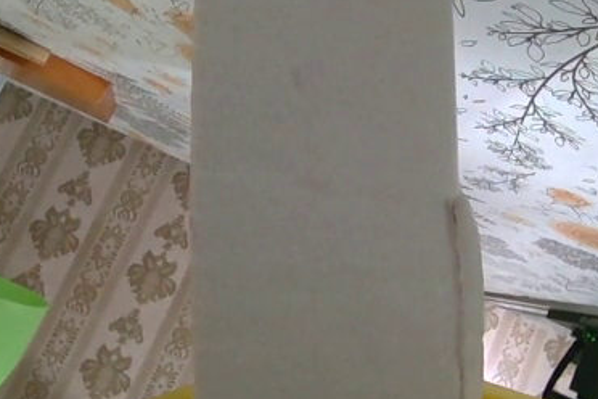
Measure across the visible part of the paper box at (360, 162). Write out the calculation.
Physical size ≈ 2.6 cm
Endpoints: (192, 162), (457, 162)
Size in pixels = 457 - 192 = 265 px
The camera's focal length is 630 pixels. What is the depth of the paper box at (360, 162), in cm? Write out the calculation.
Depth = focal length × physical size / size in pixels = 630 × 2.6 / 265 = 6.2 cm
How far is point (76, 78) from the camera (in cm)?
45.1
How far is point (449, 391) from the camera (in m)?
0.063
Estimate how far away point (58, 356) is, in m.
0.806
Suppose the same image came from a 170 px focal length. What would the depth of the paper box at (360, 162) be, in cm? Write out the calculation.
Depth = focal length × physical size / size in pixels = 170 × 2.6 / 265 = 1.7 cm
